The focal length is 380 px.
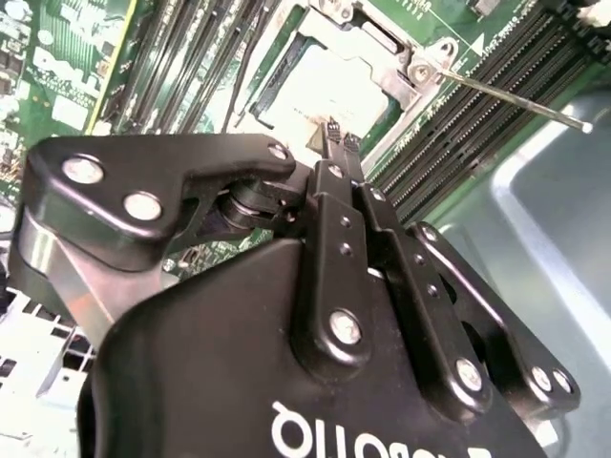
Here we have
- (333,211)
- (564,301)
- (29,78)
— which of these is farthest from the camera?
(29,78)

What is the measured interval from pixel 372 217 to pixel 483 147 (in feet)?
0.323

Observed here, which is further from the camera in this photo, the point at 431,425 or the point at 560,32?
the point at 560,32

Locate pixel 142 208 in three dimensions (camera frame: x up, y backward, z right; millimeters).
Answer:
(4, -72, -31)

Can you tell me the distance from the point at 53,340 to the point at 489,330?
24.2 cm

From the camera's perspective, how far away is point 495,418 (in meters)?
0.078

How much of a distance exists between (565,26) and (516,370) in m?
0.132

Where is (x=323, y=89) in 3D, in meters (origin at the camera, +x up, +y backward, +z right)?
(0.057, -0.157, 0.008)

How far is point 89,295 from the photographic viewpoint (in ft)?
0.224

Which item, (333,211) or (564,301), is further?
(564,301)

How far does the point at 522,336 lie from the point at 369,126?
0.340ft

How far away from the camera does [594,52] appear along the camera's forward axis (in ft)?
0.469

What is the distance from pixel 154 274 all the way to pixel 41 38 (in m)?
0.135

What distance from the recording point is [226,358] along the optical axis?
0.198ft

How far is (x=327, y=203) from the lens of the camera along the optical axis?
102mm

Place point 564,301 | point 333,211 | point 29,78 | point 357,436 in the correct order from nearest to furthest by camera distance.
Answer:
point 357,436 → point 333,211 → point 564,301 → point 29,78

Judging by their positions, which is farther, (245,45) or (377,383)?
(245,45)

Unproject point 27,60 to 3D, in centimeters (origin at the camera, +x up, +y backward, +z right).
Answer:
(6.9, -15.4, -11.4)

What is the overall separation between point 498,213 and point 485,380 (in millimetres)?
123

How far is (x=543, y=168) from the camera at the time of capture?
0.171 meters

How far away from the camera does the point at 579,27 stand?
0.137m

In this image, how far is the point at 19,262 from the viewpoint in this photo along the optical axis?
8.0cm

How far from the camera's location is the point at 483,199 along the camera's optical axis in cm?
18.9
